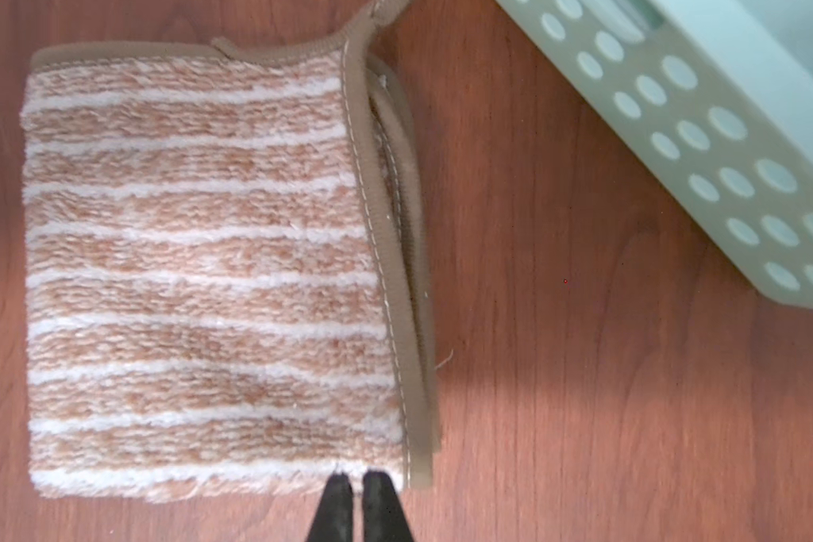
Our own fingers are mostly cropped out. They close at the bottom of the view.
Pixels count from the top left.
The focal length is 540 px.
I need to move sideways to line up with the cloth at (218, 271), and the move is 0.047 metres left.
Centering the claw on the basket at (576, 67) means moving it 0.058 metres right and 0.053 metres up.
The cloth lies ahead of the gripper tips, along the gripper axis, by 0.072 metres.
